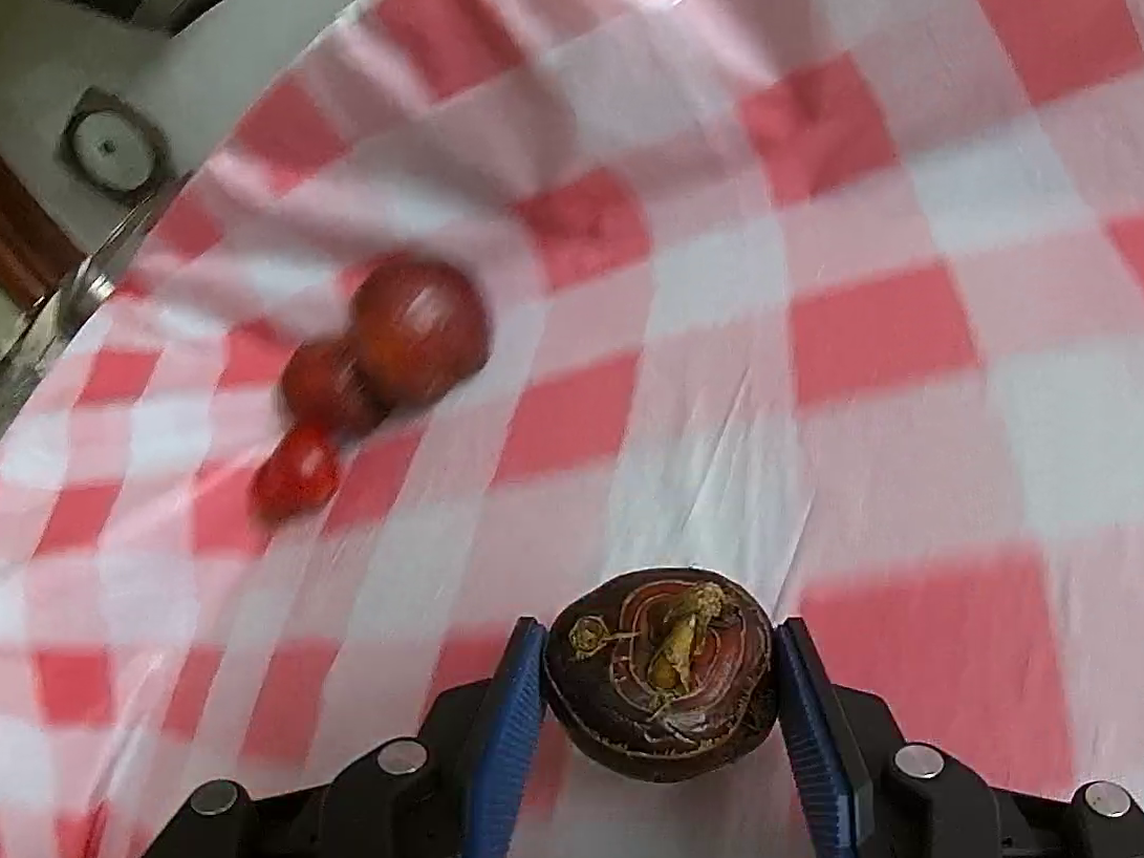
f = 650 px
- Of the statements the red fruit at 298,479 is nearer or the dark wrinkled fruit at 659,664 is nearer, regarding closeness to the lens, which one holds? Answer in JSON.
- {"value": "the dark wrinkled fruit is nearer"}
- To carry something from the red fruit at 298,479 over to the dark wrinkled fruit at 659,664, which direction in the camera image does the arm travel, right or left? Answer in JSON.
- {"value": "right"}
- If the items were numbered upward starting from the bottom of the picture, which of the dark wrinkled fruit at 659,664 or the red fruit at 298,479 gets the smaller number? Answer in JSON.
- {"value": "the dark wrinkled fruit"}
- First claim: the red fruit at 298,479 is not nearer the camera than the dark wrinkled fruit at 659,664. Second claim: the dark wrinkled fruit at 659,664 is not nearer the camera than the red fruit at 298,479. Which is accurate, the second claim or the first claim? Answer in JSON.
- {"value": "the first claim"}
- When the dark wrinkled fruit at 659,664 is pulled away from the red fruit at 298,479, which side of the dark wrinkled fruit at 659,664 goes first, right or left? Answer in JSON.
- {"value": "right"}
